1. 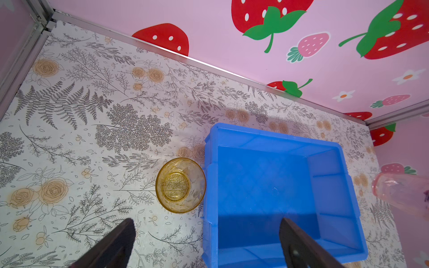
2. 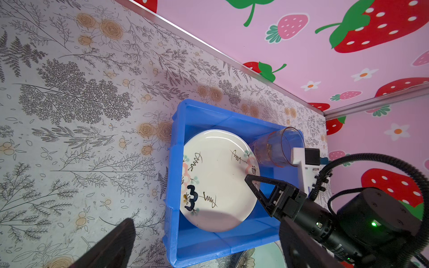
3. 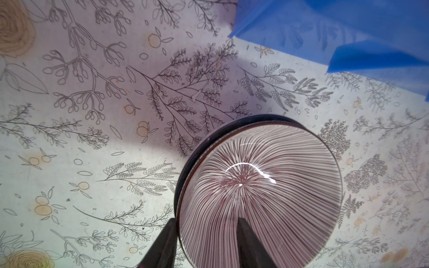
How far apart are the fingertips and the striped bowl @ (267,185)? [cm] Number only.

7.2

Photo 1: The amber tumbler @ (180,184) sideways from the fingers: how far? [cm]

5.8 left

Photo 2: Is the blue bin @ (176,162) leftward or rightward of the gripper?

left

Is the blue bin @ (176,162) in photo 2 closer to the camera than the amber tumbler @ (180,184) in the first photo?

yes

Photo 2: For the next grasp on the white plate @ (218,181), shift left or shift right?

right

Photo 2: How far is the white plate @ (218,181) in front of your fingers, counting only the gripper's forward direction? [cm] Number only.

20.7

